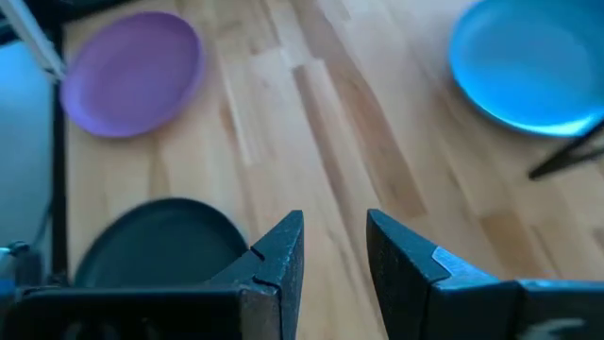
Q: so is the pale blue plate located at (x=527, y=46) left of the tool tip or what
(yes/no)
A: no
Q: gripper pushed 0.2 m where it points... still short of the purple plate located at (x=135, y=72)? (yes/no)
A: yes
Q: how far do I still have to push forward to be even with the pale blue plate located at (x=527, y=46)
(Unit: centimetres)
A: Roughly 29.6 cm ahead of the tips.
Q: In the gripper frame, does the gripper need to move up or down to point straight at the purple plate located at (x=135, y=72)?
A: Move the gripper up.
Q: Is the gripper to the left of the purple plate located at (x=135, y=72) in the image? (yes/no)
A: no
